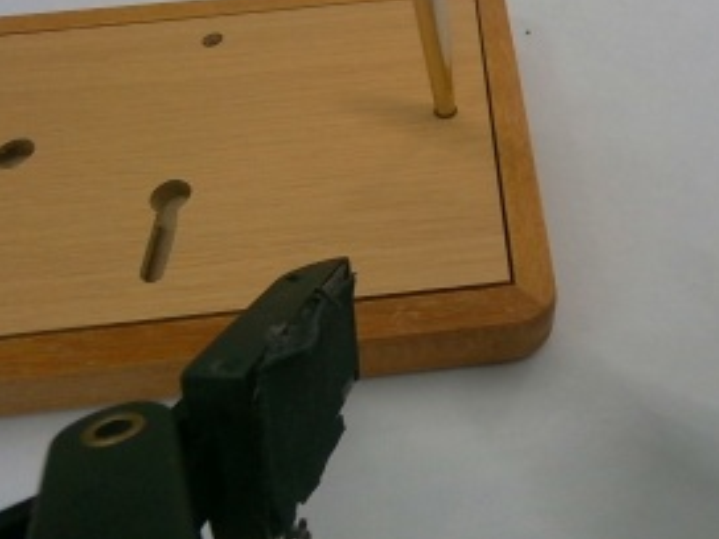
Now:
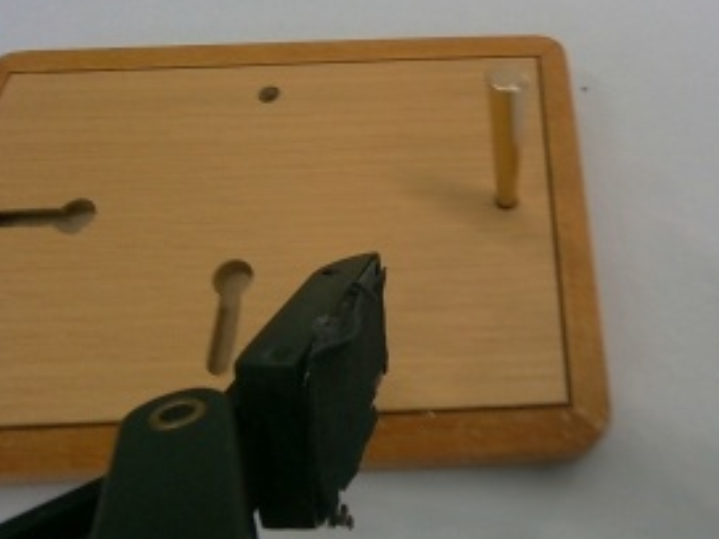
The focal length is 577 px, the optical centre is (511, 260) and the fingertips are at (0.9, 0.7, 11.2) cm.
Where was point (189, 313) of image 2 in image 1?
[124, 229]
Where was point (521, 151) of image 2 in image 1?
[458, 69]
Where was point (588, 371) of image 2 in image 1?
[530, 252]
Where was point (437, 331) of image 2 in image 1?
[377, 227]
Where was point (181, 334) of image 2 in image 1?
[115, 248]
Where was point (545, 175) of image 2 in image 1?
[484, 88]
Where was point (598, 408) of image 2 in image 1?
[541, 284]
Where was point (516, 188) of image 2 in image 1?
[455, 100]
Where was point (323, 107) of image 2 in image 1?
[266, 46]
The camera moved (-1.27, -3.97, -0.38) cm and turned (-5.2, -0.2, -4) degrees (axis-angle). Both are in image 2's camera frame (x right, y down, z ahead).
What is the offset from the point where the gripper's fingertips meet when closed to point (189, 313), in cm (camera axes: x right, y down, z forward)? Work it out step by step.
Match in image 1: (124, 229)
Lens distortion: small
Corrected for the turn = (124, 229) rotated by (5.2, 0.2, 4) degrees = (128, 149)
Shift in y = 149 - 313 = -164 px
Pixels from centre = 149 - 260 = -111 px
Depth = (focal length * move down - pixels from centre * move ahead) / shift = (577 * (-3.97) - (-111) * (-0.38)) / (-164) = (-2290.69 - 42.18) / (-164) = -2332.87 / (-164) = 14.2 cm
Right of the camera = (x - centre x) * depth / focal length = (189 - 511) * 14.2 / 577 = -7.9 cm
Down from the camera = (y - centre y) * depth / focal length = (313 - 260) * 14.2 / 577 = 1.3 cm
Offset = (right, down, depth) - fingertips = (-7.9, 1.3, 14.2) - (0.9, 0.7, 11.2) = (-8.8, 0.6, 3.0) cm
Is that point where the fingertips would close? no
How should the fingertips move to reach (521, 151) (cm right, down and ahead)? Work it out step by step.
Match in image 1: (458, 69)
Lens distortion: small
Corrected for the turn = (458, 69) rotated by (5.2, 0.2, 4) degrees = (474, 6)
Shift in y = 6 - 151 = -145 px
Pixels from centre = 6 - 260 = -254 px
Depth = (focal length * move down - pixels from centre * move ahead) / shift = (577 * (-3.97) - (-254) * (-0.38)) / (-145) = (-2290.69 - 96.52) / (-145) = -2387.21 / (-145) = 16.5 cm
Right of the camera = (x - centre x) * depth / focal length = (521 - 511) * 16.5 / 577 = 0.3 cm
Down from the camera = (y - centre y) * depth / focal length = (151 - 260) * 16.5 / 577 = -3.1 cm
Offset = (right, down, depth) - fingertips = (0.3, -3.1, 16.5) - (0.9, 0.7, 11.2) = (-0.6, -3.8, 5.3) cm
Is that point where the fingertips would close? no
